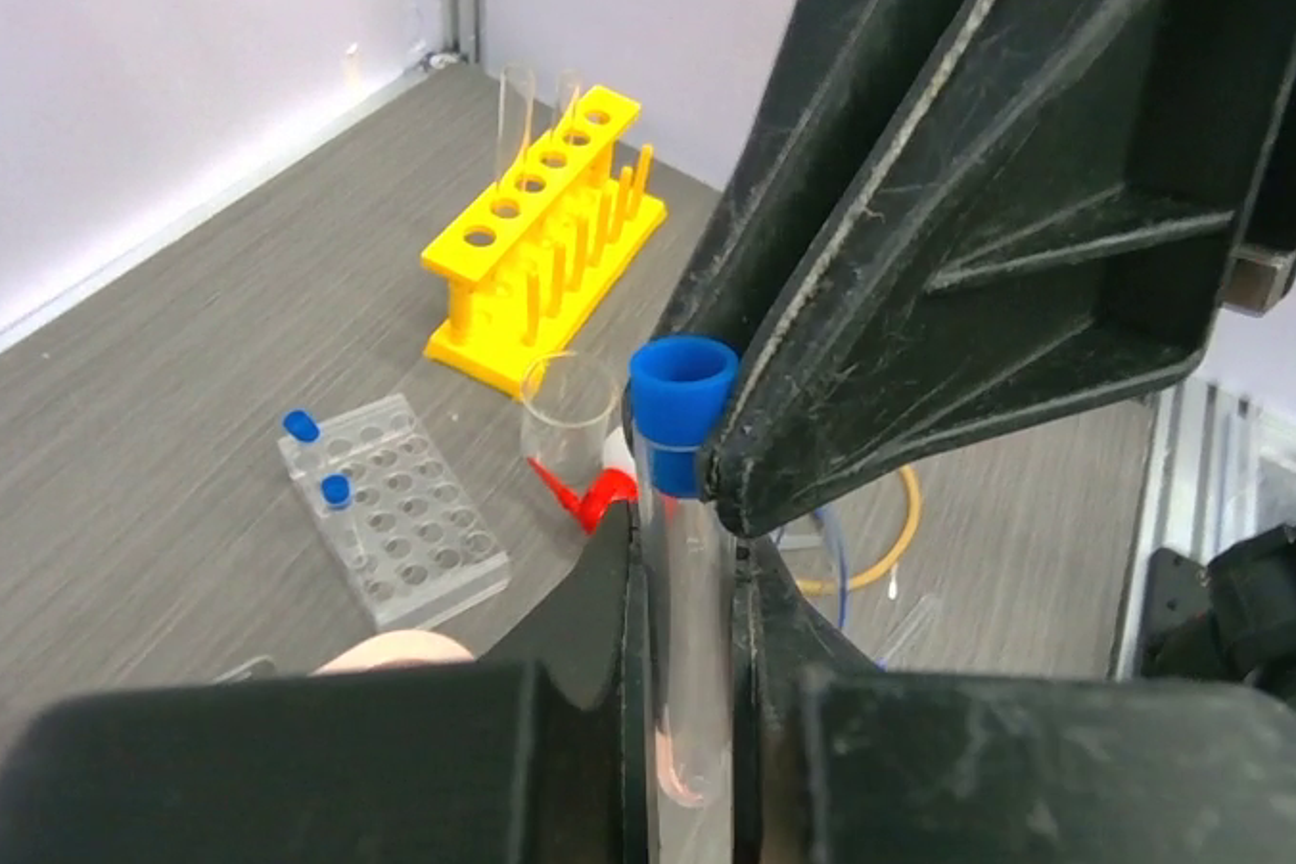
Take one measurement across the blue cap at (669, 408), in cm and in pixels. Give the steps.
Actual size ≈ 1.7 cm
Edges: (651, 467), (693, 335)
Size in the image = √((693 - 651)² + (467 - 335)²) = 139 px
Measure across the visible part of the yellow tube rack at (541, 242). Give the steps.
Actual size ≈ 11.6 cm
Edges: (489, 187), (600, 298)
Size in the image = √((600 - 489)² + (298 - 187)²) = 157 px
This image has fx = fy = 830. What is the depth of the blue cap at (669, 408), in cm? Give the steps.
Depth = focal length · actual size / size in the image = 830 · 1.7 / 139 = 10.2 cm
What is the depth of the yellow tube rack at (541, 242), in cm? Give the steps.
Depth = focal length · actual size / size in the image = 830 · 11.6 / 157 = 61.3 cm
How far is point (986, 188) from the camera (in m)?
0.093
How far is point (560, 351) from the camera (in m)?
0.581
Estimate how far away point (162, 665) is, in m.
0.421
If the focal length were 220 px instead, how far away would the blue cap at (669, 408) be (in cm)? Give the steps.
Depth = focal length · actual size / size in the image = 220 · 1.7 / 139 = 2.7 cm
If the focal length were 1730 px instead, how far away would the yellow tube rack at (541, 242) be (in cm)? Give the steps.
Depth = focal length · actual size / size in the image = 1730 · 11.6 / 157 = 127.8 cm
